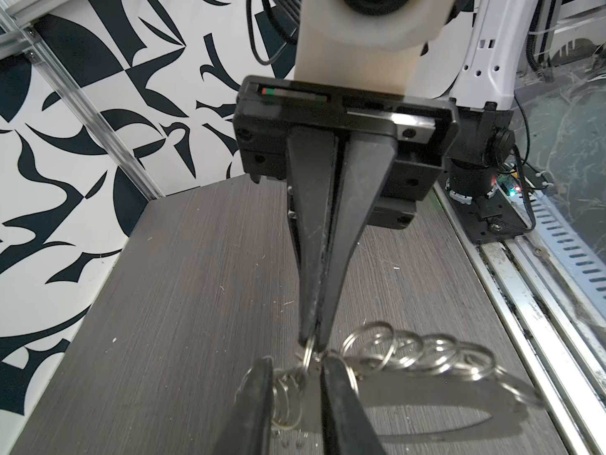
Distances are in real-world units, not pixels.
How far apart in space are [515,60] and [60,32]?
832 millimetres

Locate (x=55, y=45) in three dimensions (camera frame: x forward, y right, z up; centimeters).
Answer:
(58.2, -54.7, 37.5)

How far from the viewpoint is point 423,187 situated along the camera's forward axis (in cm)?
14.7

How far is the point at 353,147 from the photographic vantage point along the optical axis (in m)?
0.115

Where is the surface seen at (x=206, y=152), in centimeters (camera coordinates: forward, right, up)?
(76.5, -27.1, 19.8)

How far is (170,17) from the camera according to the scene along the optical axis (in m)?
0.551

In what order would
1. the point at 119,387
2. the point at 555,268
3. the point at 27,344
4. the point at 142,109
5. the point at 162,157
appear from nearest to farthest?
1. the point at 555,268
2. the point at 119,387
3. the point at 27,344
4. the point at 142,109
5. the point at 162,157

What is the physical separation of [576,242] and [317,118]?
1.402 ft

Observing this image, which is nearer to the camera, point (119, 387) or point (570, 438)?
point (570, 438)

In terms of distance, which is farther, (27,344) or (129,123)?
(129,123)

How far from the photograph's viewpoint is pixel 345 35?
7.2 centimetres

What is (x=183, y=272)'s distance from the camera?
55.6 cm

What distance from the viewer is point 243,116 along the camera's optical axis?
0.119 meters

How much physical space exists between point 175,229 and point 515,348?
65.6cm

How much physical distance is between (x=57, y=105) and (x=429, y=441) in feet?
2.942

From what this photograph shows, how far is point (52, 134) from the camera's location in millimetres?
597

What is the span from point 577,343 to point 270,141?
38.0 centimetres

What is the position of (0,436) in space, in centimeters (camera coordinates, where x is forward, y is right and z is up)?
(43.8, -47.6, -30.5)

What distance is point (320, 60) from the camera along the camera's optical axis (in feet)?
0.370

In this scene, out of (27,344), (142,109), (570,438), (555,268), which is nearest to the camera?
(570,438)

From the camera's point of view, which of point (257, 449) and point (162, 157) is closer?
point (257, 449)

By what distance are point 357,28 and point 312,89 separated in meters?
0.056

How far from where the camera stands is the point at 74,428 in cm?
41.3
